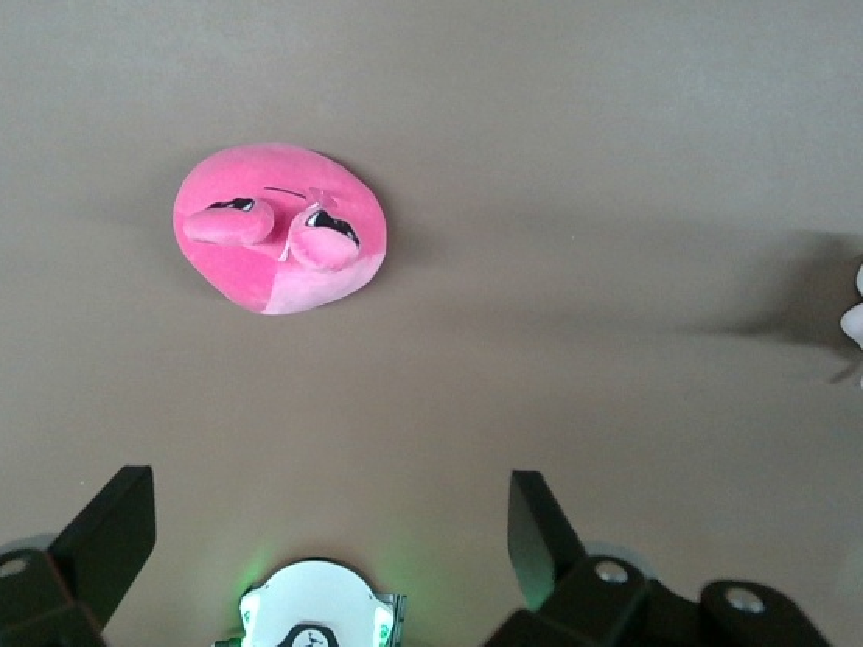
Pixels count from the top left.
[INFO] fingertip move to the pink toy at pixel column 276, row 237: 2.4 inches left, then 2.7 inches up, then 11.6 inches forward
